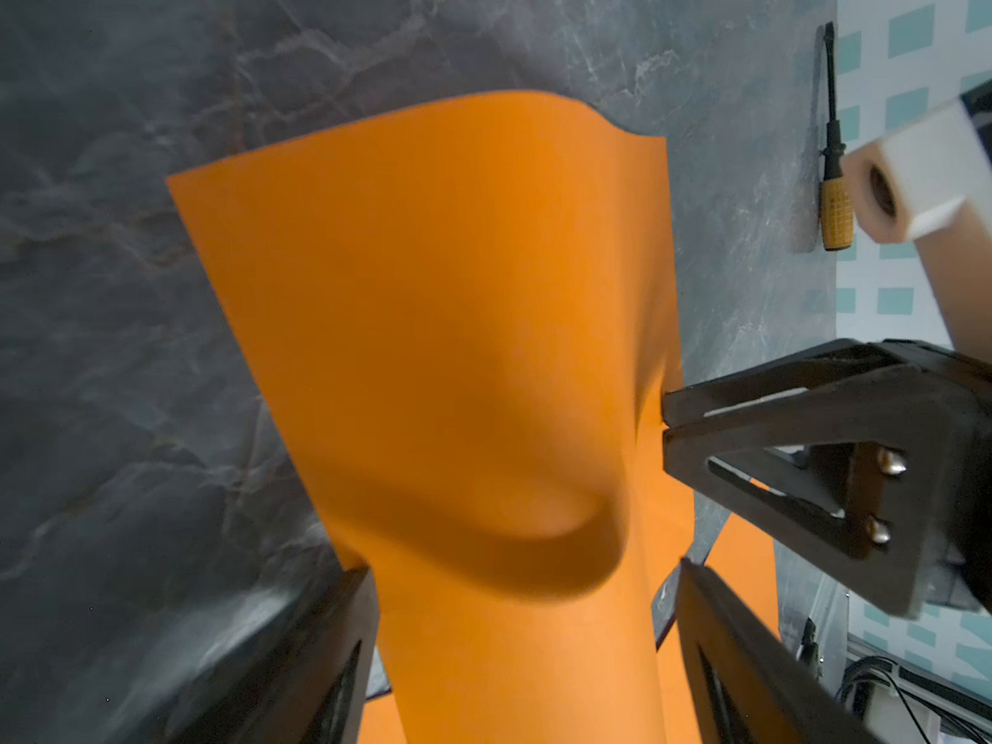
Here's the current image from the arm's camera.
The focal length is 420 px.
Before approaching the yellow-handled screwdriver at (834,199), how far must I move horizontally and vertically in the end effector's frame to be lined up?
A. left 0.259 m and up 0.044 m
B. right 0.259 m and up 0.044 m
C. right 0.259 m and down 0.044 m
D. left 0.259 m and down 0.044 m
B.
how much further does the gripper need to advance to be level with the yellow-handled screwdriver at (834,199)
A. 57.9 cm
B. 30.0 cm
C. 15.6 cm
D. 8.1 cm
B.
